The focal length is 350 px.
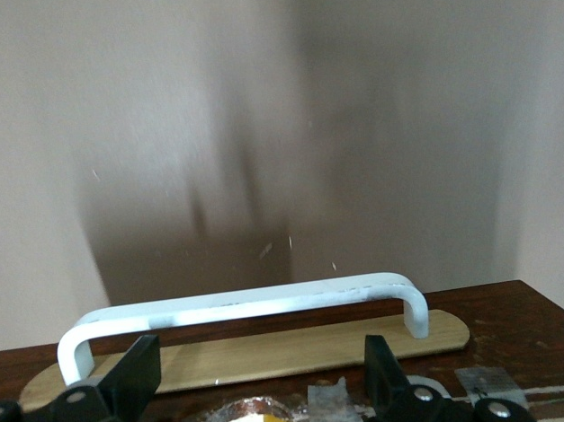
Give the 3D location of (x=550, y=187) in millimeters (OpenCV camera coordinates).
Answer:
(239, -21, 305)

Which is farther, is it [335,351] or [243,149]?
[243,149]

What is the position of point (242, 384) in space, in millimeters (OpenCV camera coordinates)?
(-20, 89, 178)

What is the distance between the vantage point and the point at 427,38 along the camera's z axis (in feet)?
0.85

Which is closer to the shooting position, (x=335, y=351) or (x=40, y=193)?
(x=335, y=351)

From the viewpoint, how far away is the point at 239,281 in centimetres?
31.6

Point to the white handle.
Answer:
(246,309)

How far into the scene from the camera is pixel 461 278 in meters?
0.33

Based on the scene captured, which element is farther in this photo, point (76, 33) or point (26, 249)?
point (26, 249)

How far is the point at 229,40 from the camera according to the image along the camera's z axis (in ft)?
0.83

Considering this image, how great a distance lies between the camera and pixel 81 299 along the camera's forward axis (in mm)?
311

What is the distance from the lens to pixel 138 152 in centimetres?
27.3

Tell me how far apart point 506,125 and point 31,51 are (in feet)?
1.21

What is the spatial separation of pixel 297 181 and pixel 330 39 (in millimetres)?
111

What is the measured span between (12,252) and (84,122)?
13.2 centimetres

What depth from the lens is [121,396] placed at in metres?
0.12

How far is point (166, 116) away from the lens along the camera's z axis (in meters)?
0.27

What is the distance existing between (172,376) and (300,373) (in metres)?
0.07
